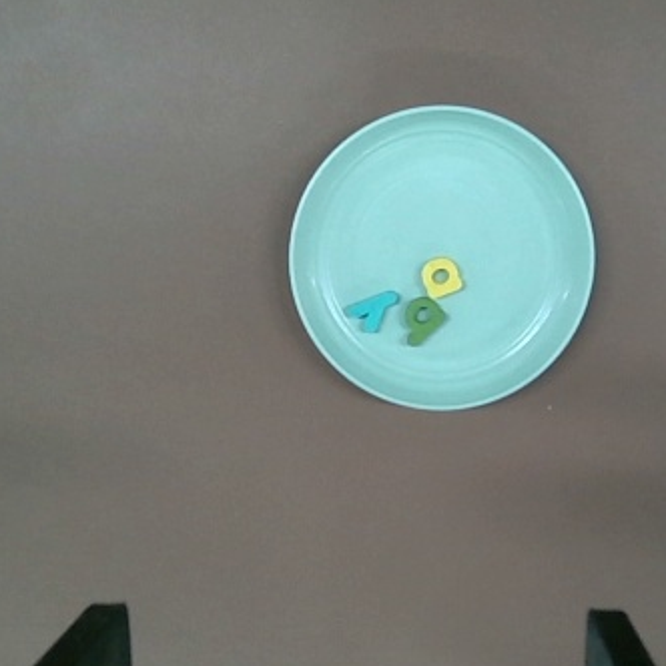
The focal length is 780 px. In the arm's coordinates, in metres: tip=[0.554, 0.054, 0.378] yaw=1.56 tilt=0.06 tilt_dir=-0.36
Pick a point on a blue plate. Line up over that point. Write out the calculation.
Blue plate: at (436, 181)
Going straight down, the gripper lands at: (406, 336)
Offset right in the image ~ 0.022 m
Offset up in the image ~ 0.104 m
Image right, in the arm's axes = (cos(yaw), sin(yaw)) = (cos(1.56), sin(1.56)) = (0.011, 1.000)
Image up, in the arm's axes = (-sin(yaw), cos(yaw)) = (-1.000, 0.011)
Move = offset right * image right + offset up * image up = 0.022 * (0.011, 1.000) + 0.104 * (-1.000, 0.011) = (-0.104, 0.023) m
Goal = tip + move = (0.554, 0.054) + (-0.104, 0.023) = (0.450, 0.077) m
Distance to move = sqrt((-0.104)**2 + 0.023**2) = 0.107 m
Already lined up (within 0.02 m)? 0.107 >= 0.02, so no
